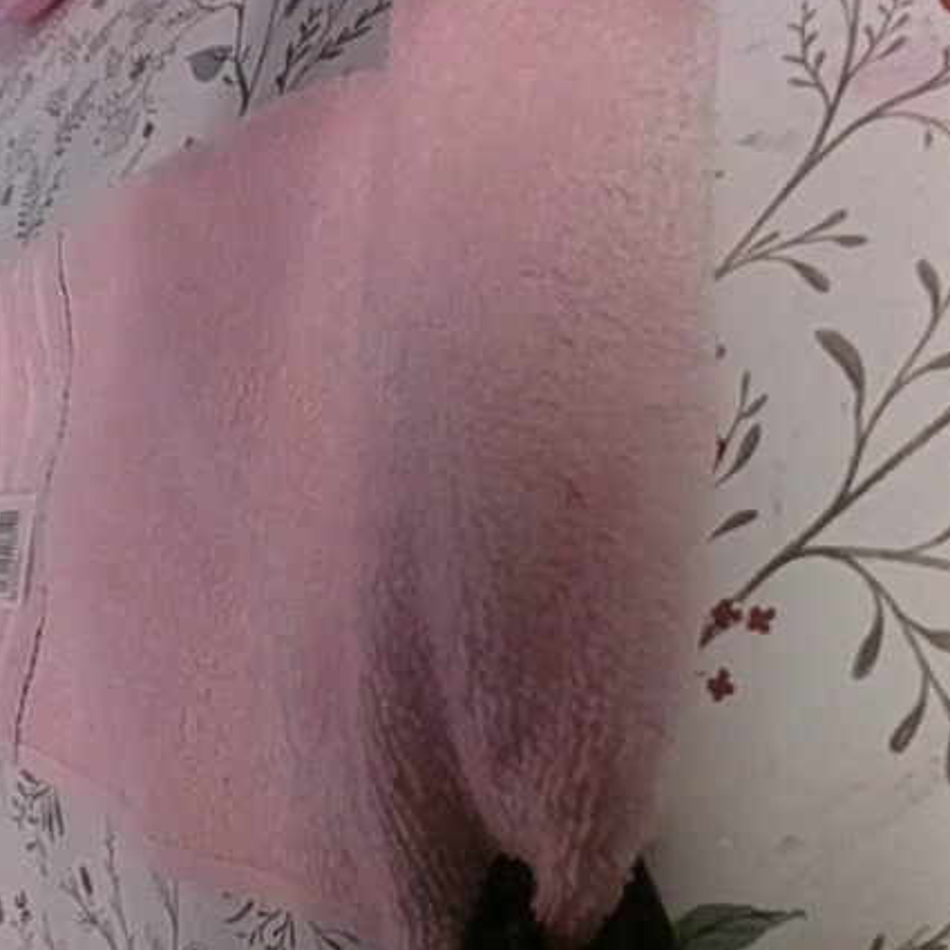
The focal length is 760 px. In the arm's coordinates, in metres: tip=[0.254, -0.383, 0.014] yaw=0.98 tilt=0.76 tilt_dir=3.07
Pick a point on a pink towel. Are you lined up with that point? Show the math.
Pink towel: pixel (336, 430)
Going straight down, the gripper lands at: (597, 866)
Error right in the picture ≈ -0.037 m
Error up in the picture ≈ 0.066 m
Picture right, in the arm's axes = (cos(yaw), sin(yaw)) = (cos(0.98), sin(0.98)) = (0.557, 0.830)
Picture up, in the arm's axes = (-sin(yaw), cos(yaw)) = (-0.830, 0.557)
Move = error right * picture right + error up * picture up = -0.037 * (0.557, 0.830) + 0.066 * (-0.830, 0.557) = (-0.075, 0.006) m
New position = tip + move = (0.254, -0.383) + (-0.075, 0.006) = (0.179, -0.377) m
Distance to move = sqrt((-0.075)^2 + 0.006^2) = 0.075 m
Lined up (within 0.02 m)? 0.075 >= 0.02, so no
